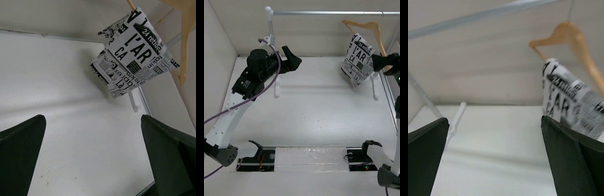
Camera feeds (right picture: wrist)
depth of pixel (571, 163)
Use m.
0.088m.
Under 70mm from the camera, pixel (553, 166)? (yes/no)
No.
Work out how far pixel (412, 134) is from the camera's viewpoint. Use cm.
9.8cm.
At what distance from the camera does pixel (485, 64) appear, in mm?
695mm.
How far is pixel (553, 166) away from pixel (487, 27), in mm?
547mm.
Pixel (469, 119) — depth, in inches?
32.8in.
